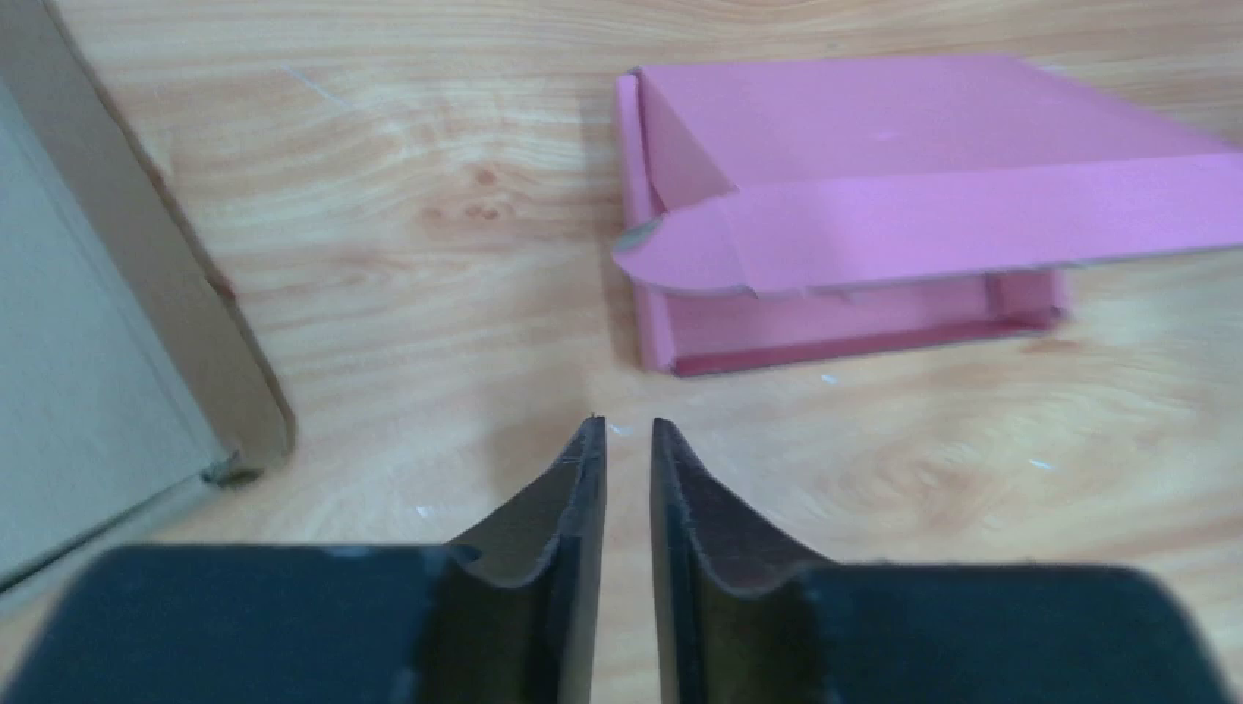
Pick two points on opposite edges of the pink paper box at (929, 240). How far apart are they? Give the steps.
Physical size ≈ 8.6 cm
Edge pixels: (922, 58), (934, 344)
Apparent size = √((934 − 922)² + (344 − 58)²) = 286 px
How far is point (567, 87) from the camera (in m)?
0.19
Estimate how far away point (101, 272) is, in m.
0.14
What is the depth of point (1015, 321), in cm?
20.4
